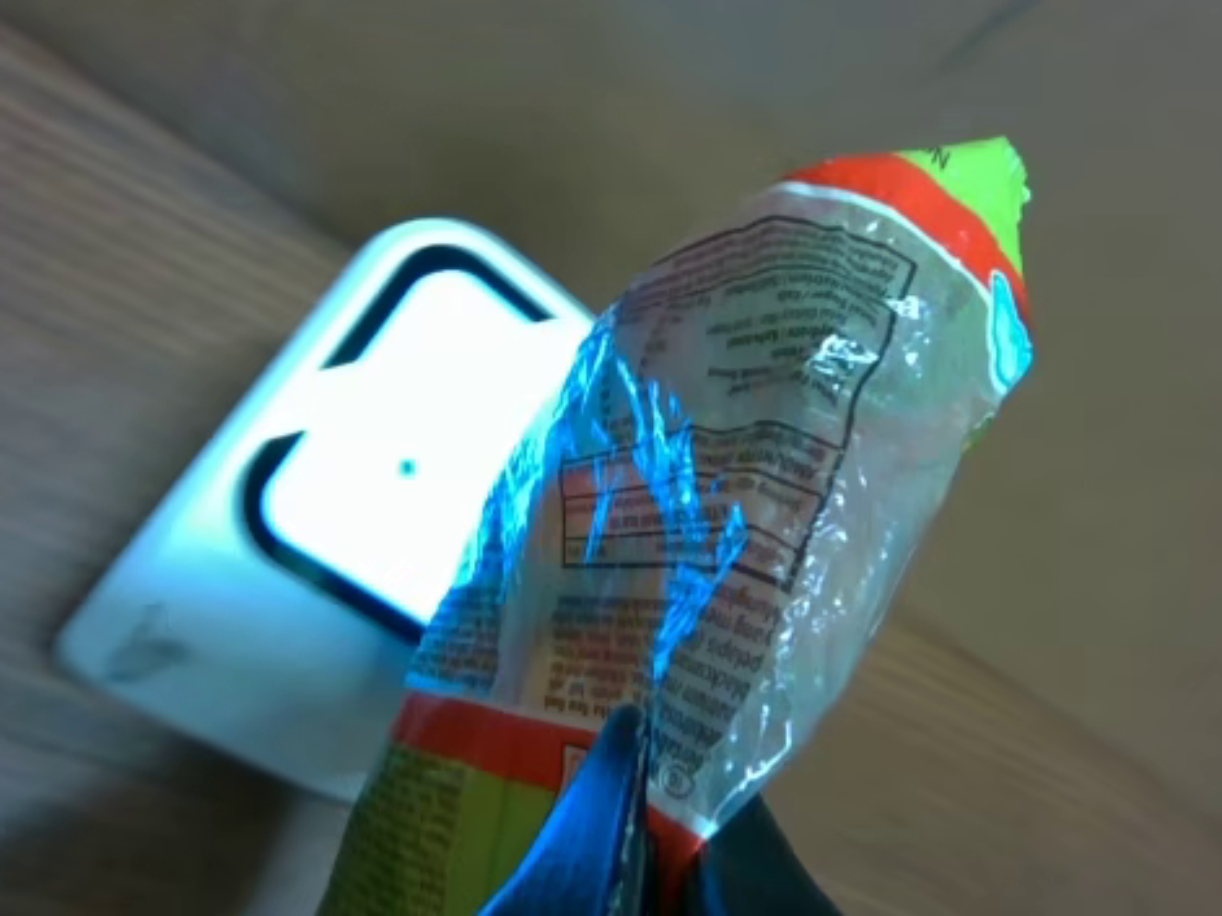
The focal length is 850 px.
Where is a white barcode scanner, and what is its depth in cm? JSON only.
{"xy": [258, 608], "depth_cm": 16.8}
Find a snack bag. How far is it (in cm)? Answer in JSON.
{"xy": [717, 496], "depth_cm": 9.4}
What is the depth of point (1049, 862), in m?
0.410
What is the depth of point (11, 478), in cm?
20.0
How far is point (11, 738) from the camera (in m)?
0.182
